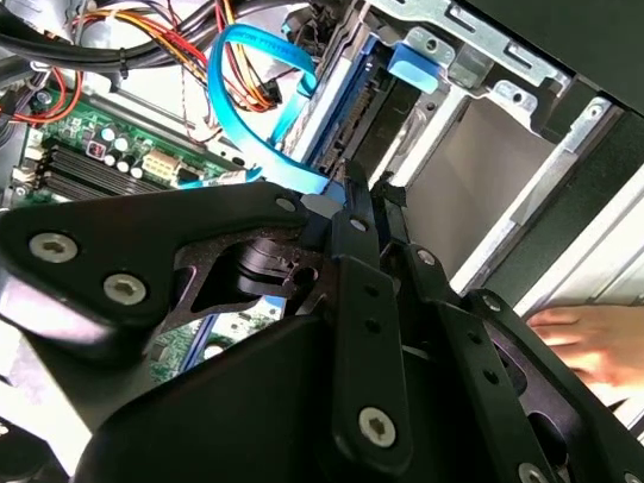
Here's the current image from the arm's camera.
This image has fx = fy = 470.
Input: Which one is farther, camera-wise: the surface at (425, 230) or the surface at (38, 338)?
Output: The surface at (425, 230).
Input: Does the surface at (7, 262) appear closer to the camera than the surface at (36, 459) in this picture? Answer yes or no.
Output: Yes.
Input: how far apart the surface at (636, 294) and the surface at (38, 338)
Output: 45.4 cm.
